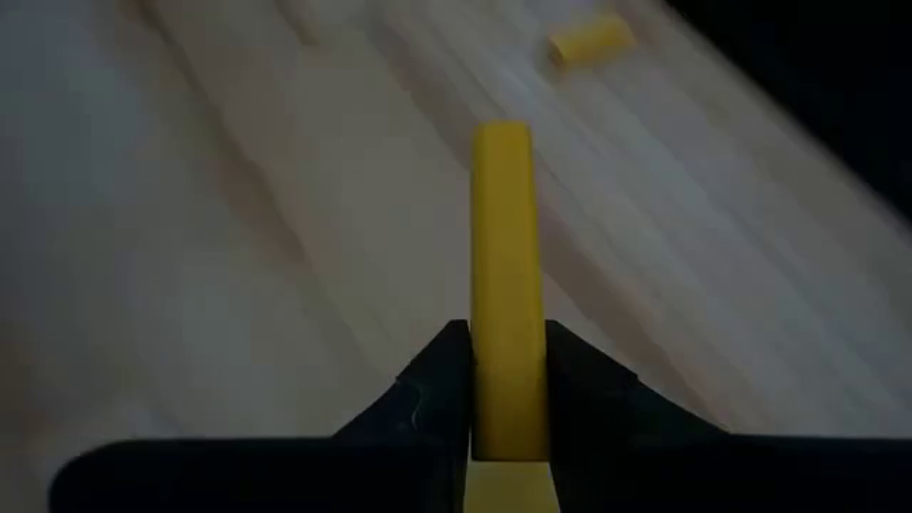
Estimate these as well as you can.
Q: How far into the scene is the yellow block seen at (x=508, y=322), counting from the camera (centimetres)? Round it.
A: It's about 9 centimetres away.
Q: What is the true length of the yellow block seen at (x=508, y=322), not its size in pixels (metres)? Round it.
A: It measures roughly 0.07 metres.
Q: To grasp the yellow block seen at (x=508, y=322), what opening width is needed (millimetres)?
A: Somewhere near 13 millimetres.
